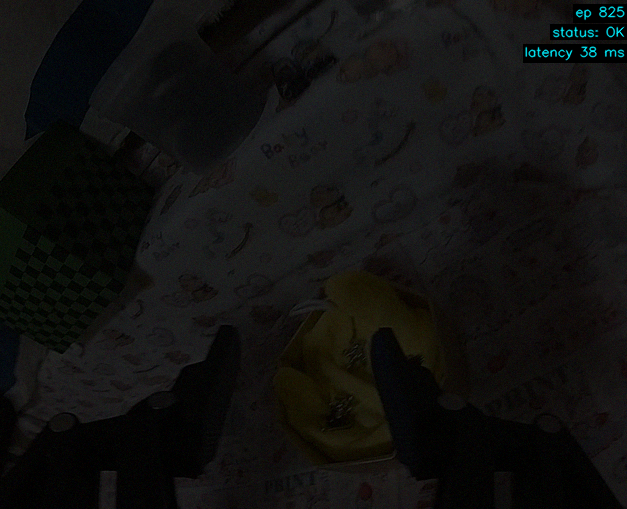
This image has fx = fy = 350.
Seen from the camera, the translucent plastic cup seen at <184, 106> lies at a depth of 20.2 cm.
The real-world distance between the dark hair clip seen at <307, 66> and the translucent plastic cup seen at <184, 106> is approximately 8.5 cm.
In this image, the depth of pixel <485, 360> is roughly 17.8 cm.
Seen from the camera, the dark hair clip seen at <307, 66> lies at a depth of 20.2 cm.
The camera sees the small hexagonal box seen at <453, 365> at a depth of 16.7 cm.
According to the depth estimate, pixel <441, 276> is 23.6 cm from the camera.
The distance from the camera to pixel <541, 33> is 16.0 cm.
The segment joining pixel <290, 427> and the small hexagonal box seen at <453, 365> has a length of 11.0 cm.
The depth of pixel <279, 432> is 24.9 cm.
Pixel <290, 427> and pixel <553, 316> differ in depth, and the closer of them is pixel <553, 316>.
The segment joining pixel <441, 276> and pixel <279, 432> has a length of 17.2 cm.
